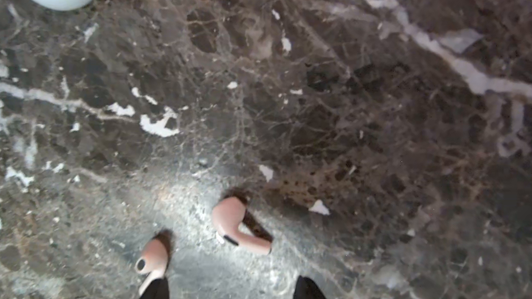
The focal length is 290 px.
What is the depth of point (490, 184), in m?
0.114
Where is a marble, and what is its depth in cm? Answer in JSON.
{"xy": [32, 136], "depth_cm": 16.1}
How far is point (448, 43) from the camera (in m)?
0.111
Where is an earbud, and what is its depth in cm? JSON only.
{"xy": [230, 210], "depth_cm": 13.2}
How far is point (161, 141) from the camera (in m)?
0.144
